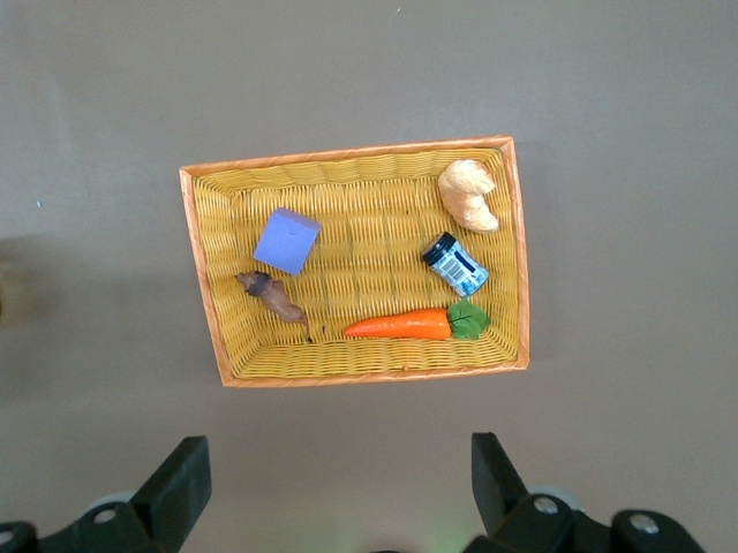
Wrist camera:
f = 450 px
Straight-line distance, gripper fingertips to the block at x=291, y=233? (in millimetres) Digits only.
395

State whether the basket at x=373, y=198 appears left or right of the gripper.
right

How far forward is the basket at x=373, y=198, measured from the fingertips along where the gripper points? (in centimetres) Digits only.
43.4

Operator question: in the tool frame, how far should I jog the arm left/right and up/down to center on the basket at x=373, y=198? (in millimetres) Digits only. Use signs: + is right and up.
(17, 114)

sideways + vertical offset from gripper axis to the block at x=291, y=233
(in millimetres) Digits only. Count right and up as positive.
(-81, 70)

